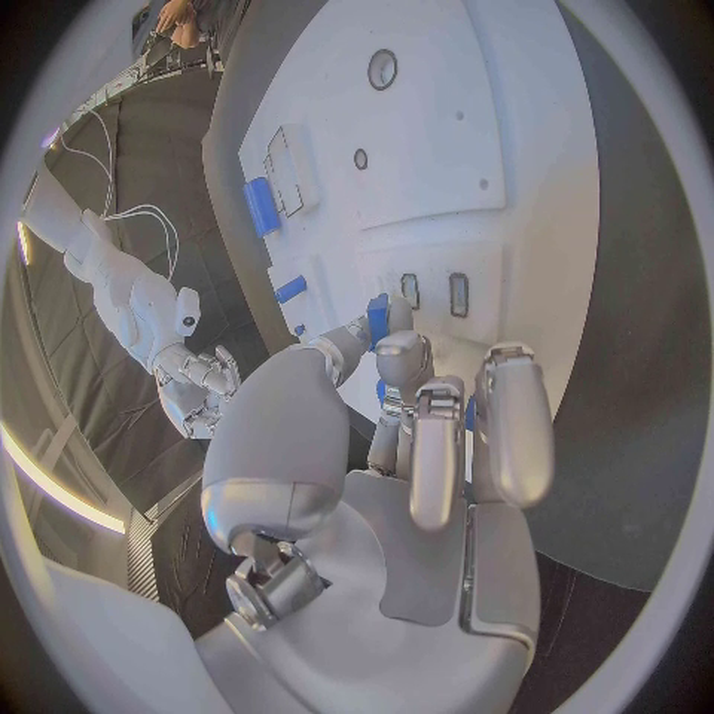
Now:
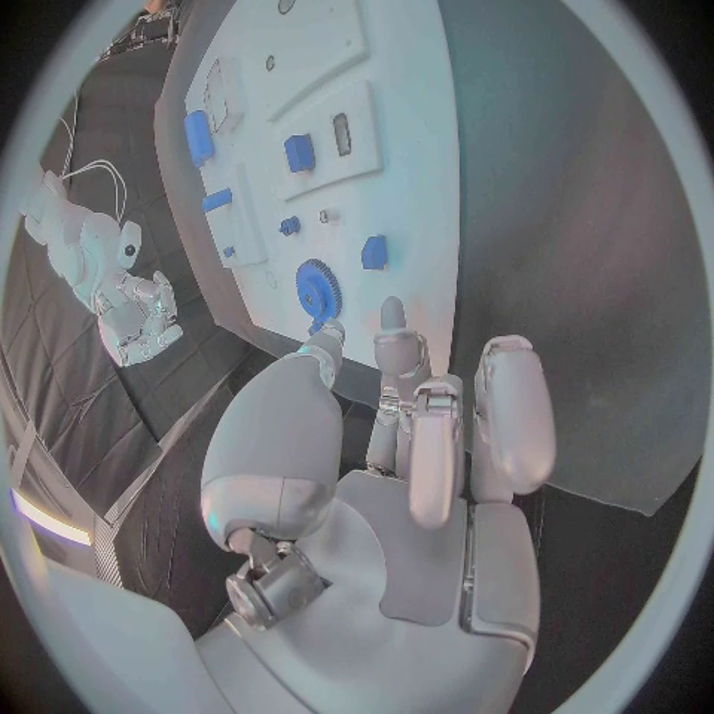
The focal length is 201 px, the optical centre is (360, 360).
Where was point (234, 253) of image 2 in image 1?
[305, 331]
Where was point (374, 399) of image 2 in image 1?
hidden
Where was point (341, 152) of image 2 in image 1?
[454, 312]
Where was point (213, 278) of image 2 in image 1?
[272, 327]
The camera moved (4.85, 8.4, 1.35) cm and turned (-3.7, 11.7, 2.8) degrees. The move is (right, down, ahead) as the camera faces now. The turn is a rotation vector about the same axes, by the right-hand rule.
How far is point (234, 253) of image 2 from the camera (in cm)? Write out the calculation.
In image 1: (305, 331)
Lens distortion: too large to triangulate
Depth ≈ 26.2 cm
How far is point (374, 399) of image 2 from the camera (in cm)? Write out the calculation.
In image 1: hidden, so can't triangulate
Depth ≈ 26.6 cm
